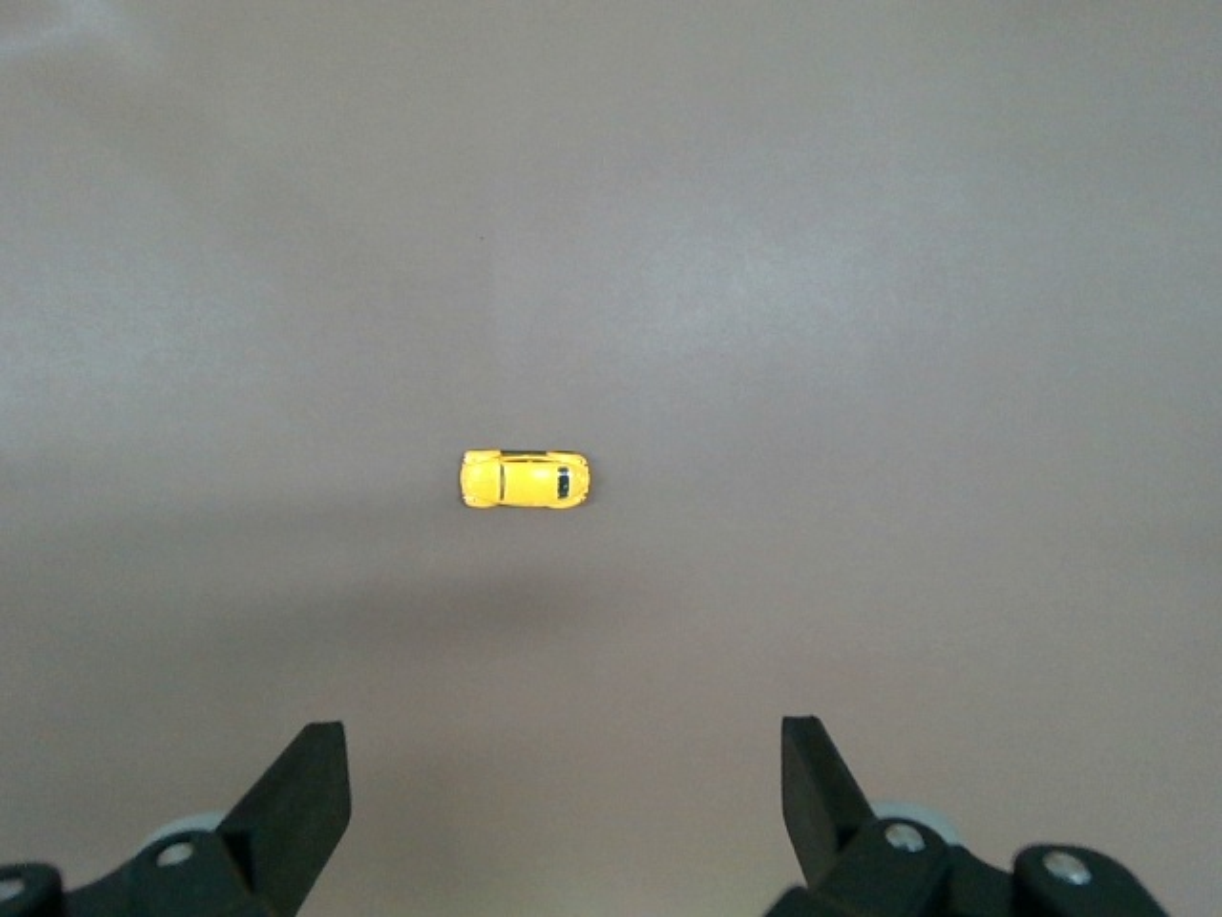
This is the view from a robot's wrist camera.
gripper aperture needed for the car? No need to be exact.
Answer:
approx. 4 cm
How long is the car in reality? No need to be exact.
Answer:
approx. 11 cm
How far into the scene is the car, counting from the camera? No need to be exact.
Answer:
approx. 59 cm
